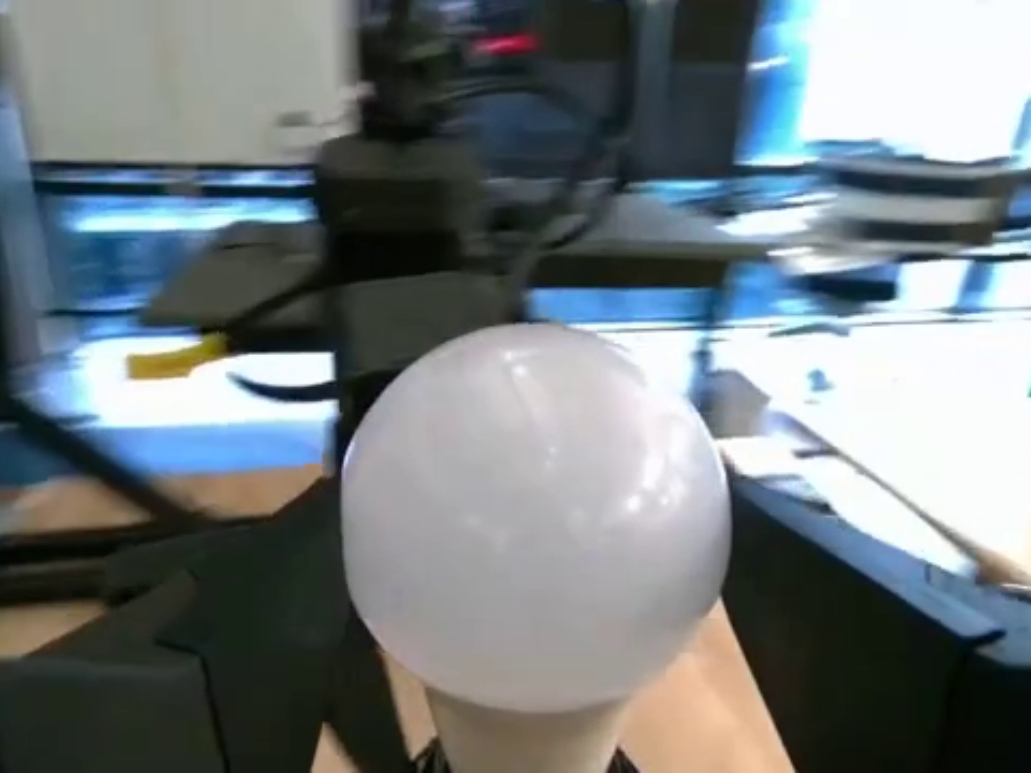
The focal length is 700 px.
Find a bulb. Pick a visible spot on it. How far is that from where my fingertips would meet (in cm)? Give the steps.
Where the fingertips would meet: at (540, 506), depth ≈ 10.9 cm
Bulb: at (538, 524), depth ≈ 8.8 cm
Ahead = object depth - fingertip depth = 8.8 - 10.9 = -2.1 cm
Right of the fingertips ≈ -0.2 cm
Down from the fingertips ≈ -0.1 cm
Total distance = √(ahead² + right² + down²) = √((-2.1)² + (-0.2)² + (-0.1)²) = 2.1 cm
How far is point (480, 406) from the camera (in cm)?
9.4
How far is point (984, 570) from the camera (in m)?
0.612
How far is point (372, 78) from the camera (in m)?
0.254
